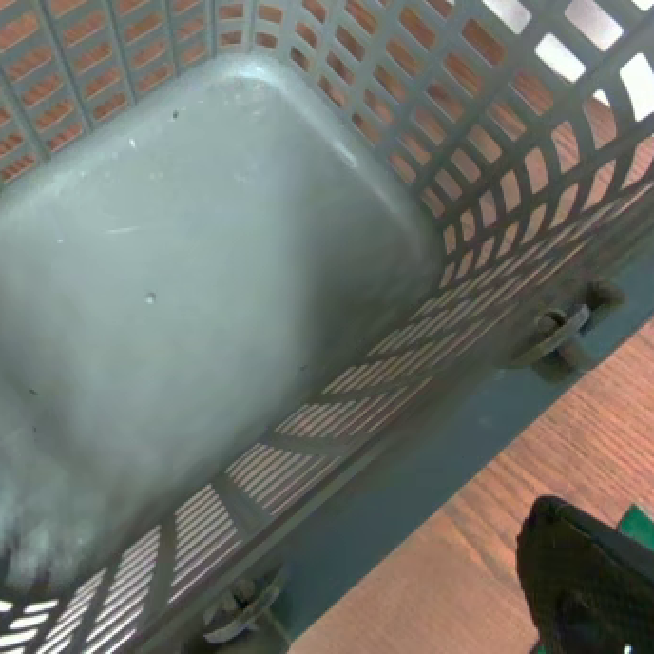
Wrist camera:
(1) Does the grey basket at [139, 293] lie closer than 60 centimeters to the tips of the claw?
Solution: Yes
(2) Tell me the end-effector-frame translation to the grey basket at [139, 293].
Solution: Left: 6.3 centimeters, down: 9.3 centimeters, forward: 29.5 centimeters
